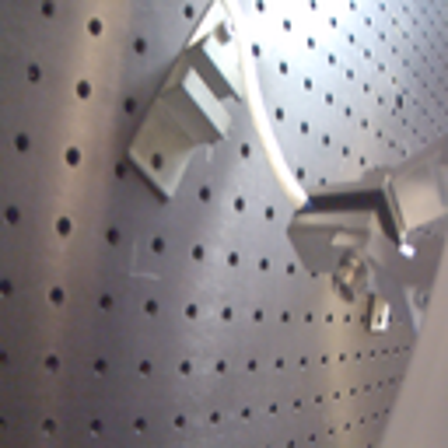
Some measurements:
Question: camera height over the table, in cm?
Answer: 16.7

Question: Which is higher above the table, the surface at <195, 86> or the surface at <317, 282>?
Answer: surface at <195, 86>

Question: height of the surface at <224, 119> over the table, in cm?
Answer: 2.8

